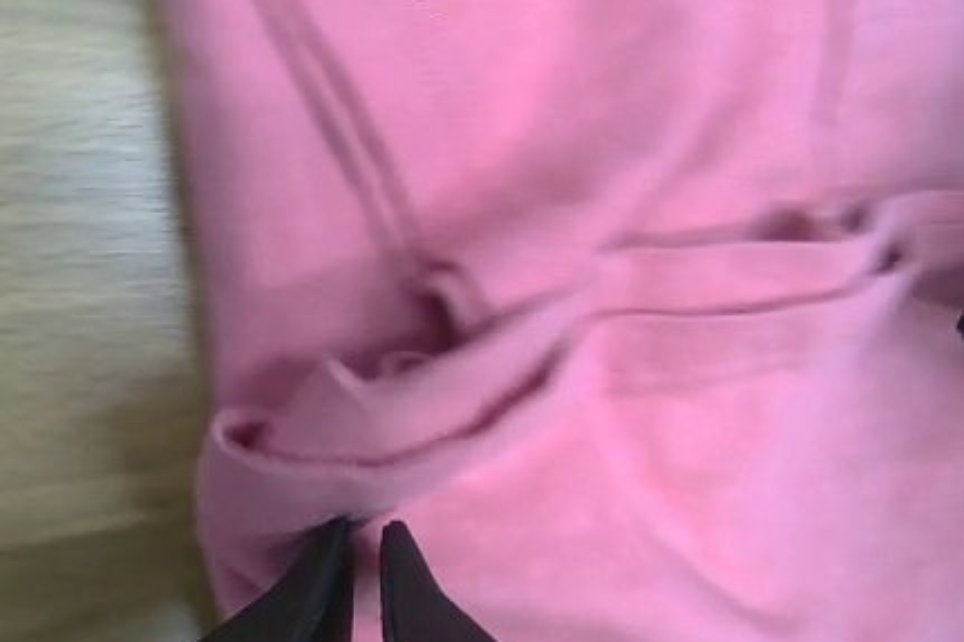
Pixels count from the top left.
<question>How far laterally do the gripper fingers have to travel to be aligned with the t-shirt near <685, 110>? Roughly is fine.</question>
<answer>Right by 3 inches</answer>
